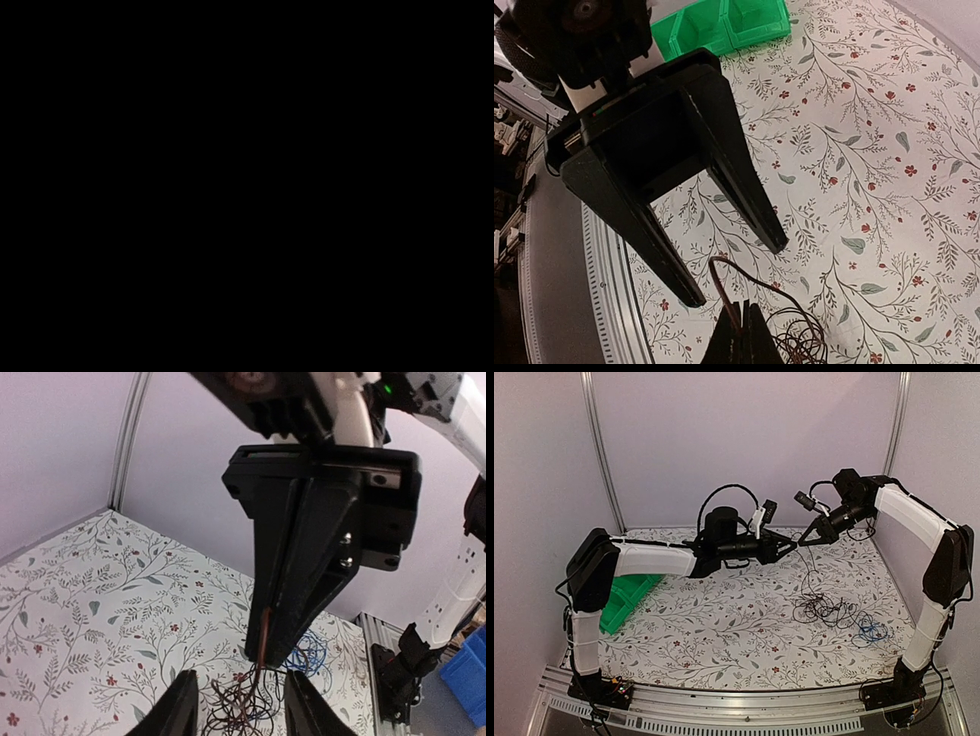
(1) Can you tell me whether pixel <54, 537> or pixel <42, 474> is closer to the camera?
A) pixel <42, 474> B) pixel <54, 537>
Solution: A)
(2) Can you tell me whether pixel <433, 562> or pixel <391, 670> is closer to the camera?
A) pixel <433, 562> B) pixel <391, 670>
Solution: B)
(3) Can you tell me whether pixel <288, 544> or pixel <91, 647> is closer to the camera?
A) pixel <288, 544> B) pixel <91, 647>
Solution: A)
(4) How far is pixel <287, 484> from where the picture was taken?
A) 5 cm B) 11 cm C) 3 cm D) 23 cm
Solution: B)
